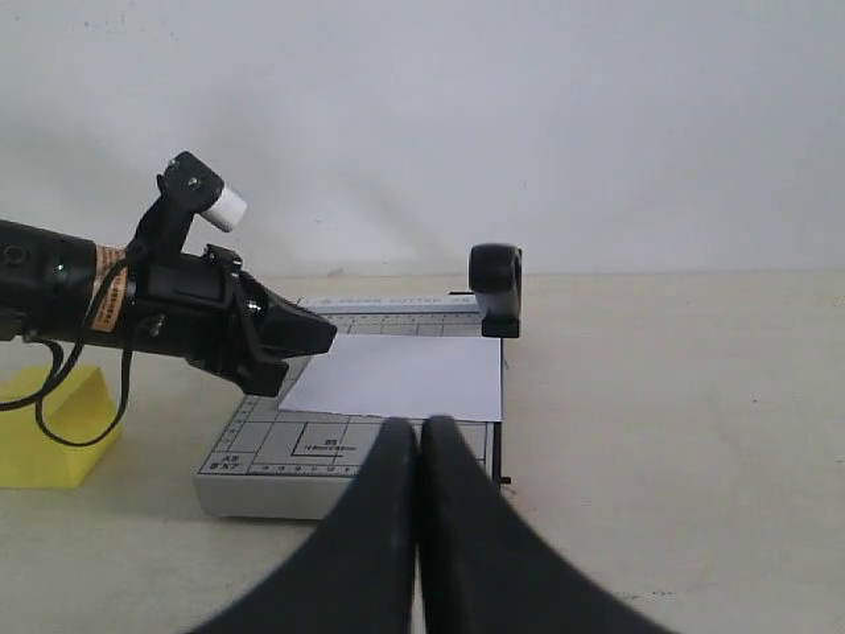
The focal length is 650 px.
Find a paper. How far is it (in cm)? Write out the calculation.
Pixel: (371, 375)
Edges: (302, 374), (500, 379)
Size in pixels = sqrt((500 - 302)**2 + (379 - 374)**2) = 198 px
Actual size ~ 14.4 cm
Depth = focal length * actual size / size in pixels = 650 * 14.4 / 198 = 47.3 cm
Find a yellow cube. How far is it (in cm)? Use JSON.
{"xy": [81, 408], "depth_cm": 44.4}
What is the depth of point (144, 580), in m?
0.366
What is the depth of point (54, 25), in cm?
64.6
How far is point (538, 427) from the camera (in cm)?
46.0
